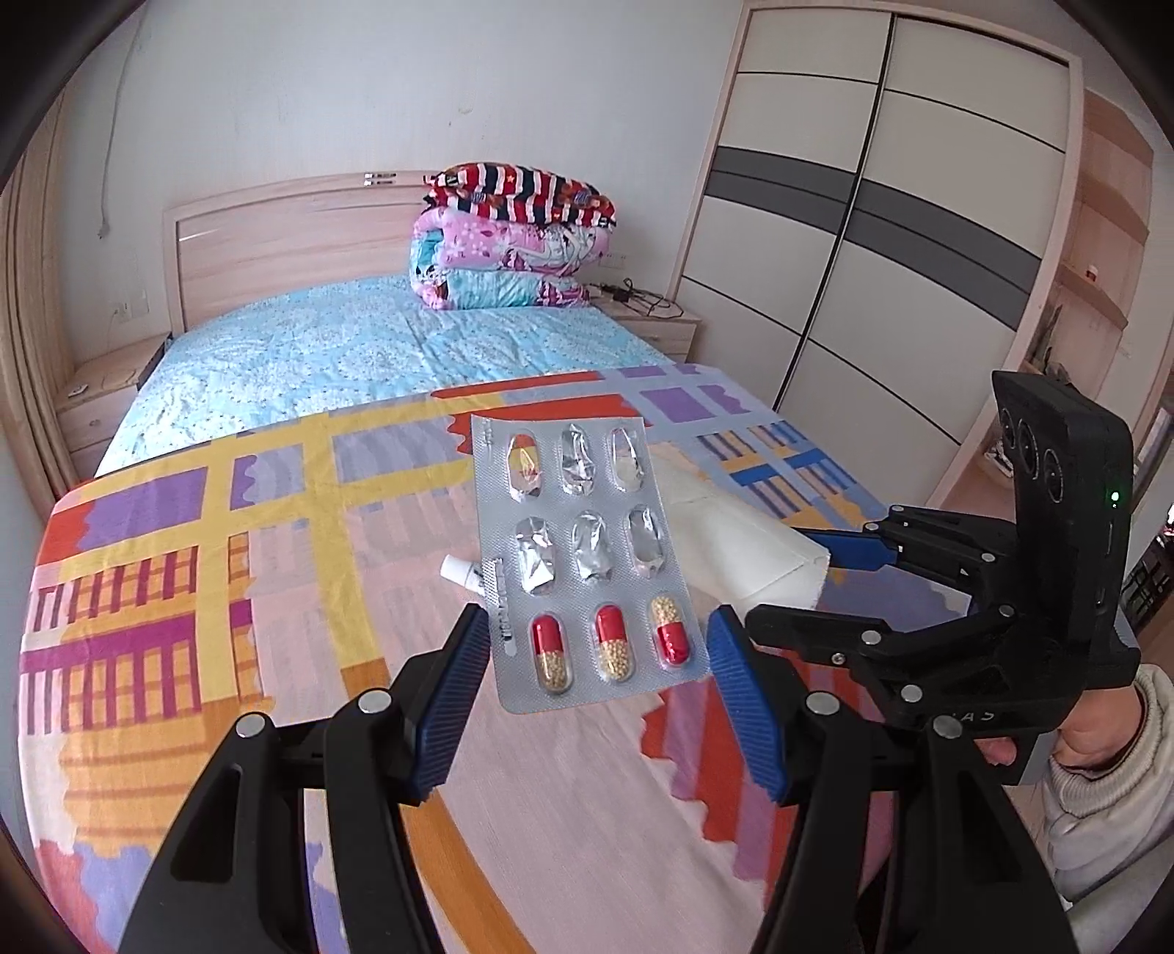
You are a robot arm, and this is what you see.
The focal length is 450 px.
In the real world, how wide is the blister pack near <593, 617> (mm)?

Around 56 mm across.

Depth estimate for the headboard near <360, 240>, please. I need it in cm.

The camera is 134.2 cm from the headboard near <360, 240>.

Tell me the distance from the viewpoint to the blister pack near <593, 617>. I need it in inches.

Close to 4.7 in.

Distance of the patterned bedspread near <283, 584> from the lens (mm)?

Estimated at 214 mm.

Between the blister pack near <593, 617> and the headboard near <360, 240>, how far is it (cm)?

roughly 184.8 cm

